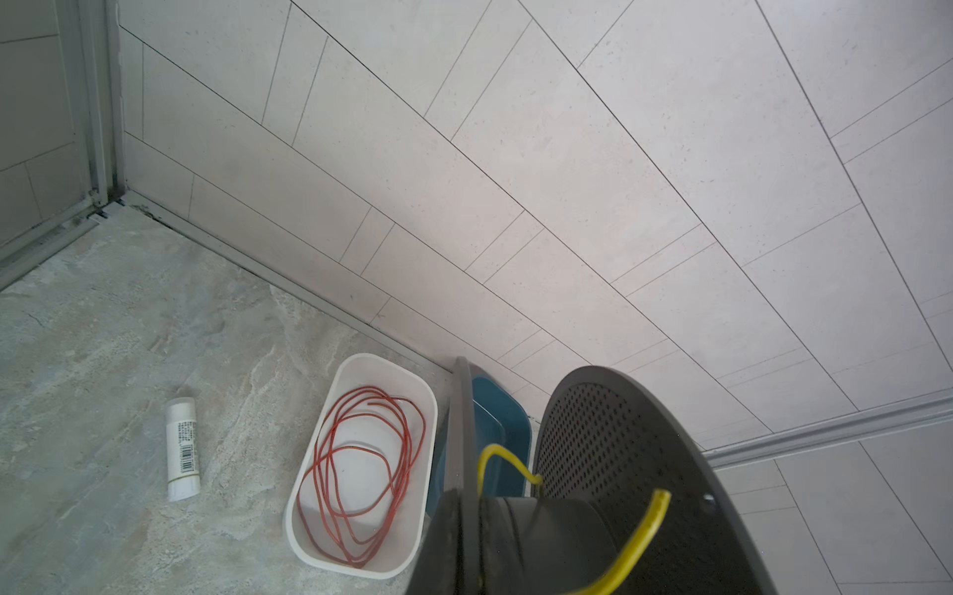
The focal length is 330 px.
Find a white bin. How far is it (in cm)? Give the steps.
Pixel: (362, 474)
Endpoints: (308, 448), (427, 489)
Size in the image = √((427 − 308)² + (489 − 448)²) = 126 px
Actual size ≈ 16.4 cm
Distance = focal length × actual size ÷ size in the image = 330 × 16.4 ÷ 126 = 43.0 cm
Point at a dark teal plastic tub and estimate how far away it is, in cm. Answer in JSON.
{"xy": [501, 420], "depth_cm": 66.0}
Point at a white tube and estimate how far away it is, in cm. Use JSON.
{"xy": [180, 407], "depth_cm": 36.0}
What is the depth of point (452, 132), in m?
0.379
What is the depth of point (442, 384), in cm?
63.3
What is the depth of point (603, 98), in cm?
33.9
